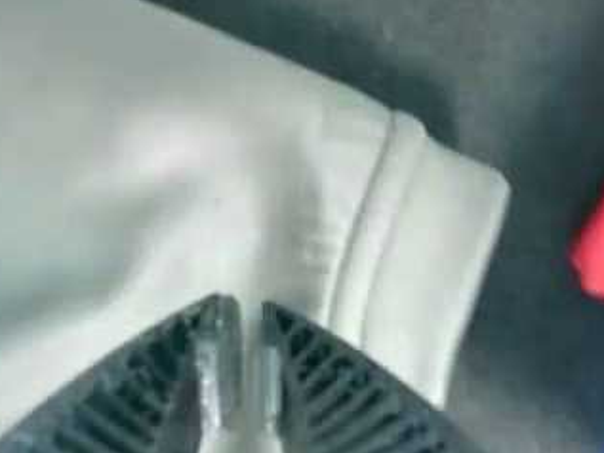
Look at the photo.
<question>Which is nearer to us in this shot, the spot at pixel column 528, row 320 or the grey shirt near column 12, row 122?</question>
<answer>That would be the grey shirt near column 12, row 122.</answer>
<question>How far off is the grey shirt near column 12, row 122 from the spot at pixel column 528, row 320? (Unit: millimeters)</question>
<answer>Estimated: 118 millimetres.</answer>
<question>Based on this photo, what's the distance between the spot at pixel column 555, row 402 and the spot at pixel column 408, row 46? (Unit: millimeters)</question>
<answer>My estimate is 89 millimetres.</answer>
